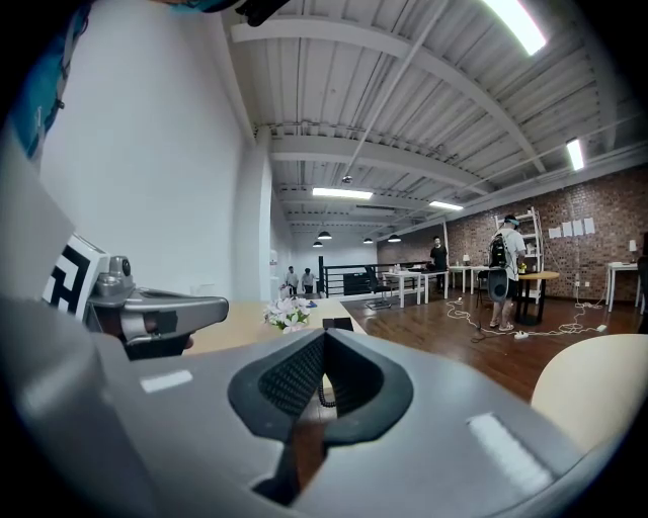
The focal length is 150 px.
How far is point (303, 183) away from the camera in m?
3.441

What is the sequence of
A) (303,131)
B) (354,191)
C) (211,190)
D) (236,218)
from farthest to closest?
(354,191) > (303,131) > (236,218) > (211,190)

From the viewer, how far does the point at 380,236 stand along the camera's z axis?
5.448 meters

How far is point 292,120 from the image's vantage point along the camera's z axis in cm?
162.6

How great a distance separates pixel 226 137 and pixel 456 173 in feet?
12.699

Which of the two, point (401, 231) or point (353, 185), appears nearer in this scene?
point (353, 185)

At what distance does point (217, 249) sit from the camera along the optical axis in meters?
1.128

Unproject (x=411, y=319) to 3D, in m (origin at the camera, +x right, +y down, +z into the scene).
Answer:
(1.486, 1.158, 2.404)

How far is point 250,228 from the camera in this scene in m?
1.527

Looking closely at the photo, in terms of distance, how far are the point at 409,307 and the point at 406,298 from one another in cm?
72.3

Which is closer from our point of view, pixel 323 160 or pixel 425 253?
pixel 323 160

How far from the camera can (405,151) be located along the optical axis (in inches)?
85.75

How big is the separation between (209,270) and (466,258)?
5.780 metres

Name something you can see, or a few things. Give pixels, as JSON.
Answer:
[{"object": "desk phone", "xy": [337, 325]}]

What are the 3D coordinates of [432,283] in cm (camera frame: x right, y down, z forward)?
(322.7, 90.8, 412.8)

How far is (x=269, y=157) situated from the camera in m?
1.823

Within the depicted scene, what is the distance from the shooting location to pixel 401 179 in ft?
10.578

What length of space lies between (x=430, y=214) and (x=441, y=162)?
2.673 m
